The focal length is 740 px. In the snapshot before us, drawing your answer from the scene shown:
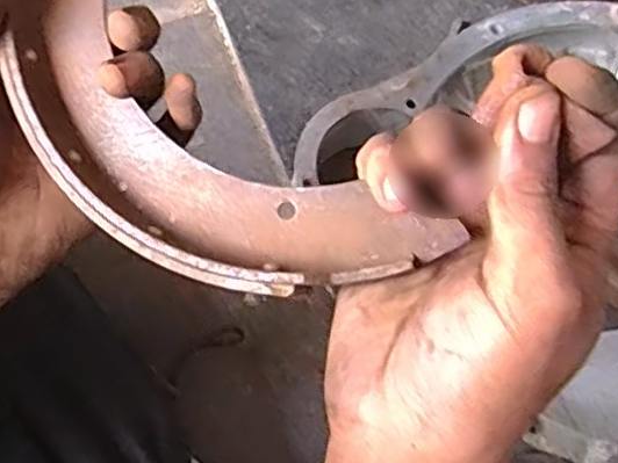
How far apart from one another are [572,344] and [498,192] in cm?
4.9

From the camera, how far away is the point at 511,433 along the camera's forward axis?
0.234 meters

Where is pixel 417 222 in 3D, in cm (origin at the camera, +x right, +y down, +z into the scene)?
(3.8, -0.3, 26.1)

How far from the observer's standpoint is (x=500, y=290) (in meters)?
0.220

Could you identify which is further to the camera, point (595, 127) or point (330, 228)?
point (330, 228)

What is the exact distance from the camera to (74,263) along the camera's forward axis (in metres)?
0.539

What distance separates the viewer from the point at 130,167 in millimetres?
284

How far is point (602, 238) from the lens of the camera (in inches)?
9.79

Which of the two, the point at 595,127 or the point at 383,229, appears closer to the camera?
the point at 595,127

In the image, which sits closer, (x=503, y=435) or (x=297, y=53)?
(x=503, y=435)

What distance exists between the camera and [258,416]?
1.808 ft

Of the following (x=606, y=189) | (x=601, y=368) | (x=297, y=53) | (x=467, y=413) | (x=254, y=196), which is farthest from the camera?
(x=297, y=53)

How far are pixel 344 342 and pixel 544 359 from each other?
70 mm

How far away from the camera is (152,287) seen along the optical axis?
551 mm

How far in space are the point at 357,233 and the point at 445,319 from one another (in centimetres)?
5.3

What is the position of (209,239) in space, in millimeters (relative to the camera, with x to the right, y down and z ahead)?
(-38, 3, 279)

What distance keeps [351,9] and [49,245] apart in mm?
441

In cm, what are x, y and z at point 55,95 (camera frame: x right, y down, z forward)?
(-10.4, -5.5, 29.5)

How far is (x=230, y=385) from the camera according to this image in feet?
1.833

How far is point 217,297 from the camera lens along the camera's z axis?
55.7 centimetres

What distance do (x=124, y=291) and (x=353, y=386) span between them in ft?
1.077

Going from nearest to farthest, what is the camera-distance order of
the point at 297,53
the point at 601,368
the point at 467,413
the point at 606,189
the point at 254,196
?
the point at 467,413, the point at 606,189, the point at 254,196, the point at 601,368, the point at 297,53

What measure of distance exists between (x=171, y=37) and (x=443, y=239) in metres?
0.444
